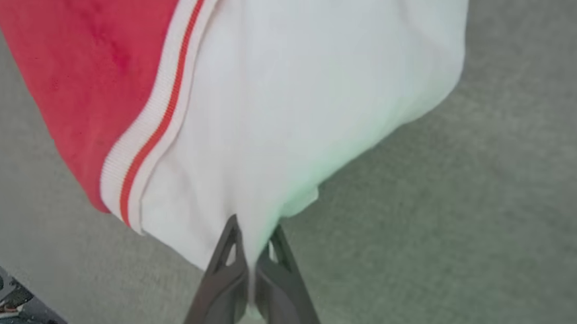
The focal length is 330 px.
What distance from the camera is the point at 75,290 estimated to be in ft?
0.541

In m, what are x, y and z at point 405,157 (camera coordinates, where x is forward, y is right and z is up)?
(0.125, 0.042, 0.002)

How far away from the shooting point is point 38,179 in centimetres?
16.1

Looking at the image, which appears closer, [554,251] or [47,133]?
[554,251]

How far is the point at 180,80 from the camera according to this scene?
121 millimetres

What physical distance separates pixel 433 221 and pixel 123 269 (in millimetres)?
141

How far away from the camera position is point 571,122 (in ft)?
0.385

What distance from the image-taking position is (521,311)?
122 millimetres

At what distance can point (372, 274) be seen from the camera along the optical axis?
13.0cm

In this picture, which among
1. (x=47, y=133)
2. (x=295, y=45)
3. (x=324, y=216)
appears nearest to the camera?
(x=295, y=45)

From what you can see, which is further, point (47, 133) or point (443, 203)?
point (47, 133)

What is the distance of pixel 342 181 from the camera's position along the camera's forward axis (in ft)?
0.425

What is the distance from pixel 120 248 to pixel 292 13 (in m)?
0.134

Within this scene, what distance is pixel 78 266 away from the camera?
0.162m

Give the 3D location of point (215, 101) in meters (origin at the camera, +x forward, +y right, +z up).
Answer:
(0.120, -0.027, 0.023)

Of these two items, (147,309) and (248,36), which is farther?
(147,309)

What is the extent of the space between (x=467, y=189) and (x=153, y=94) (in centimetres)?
12.2

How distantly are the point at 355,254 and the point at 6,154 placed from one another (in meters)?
0.195

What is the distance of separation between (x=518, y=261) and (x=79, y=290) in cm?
20.1

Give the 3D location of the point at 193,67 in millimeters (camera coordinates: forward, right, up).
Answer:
(119, -36, 36)

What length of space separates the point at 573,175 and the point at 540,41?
46mm

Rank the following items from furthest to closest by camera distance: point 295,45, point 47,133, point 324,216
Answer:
point 47,133
point 324,216
point 295,45

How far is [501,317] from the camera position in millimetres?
123
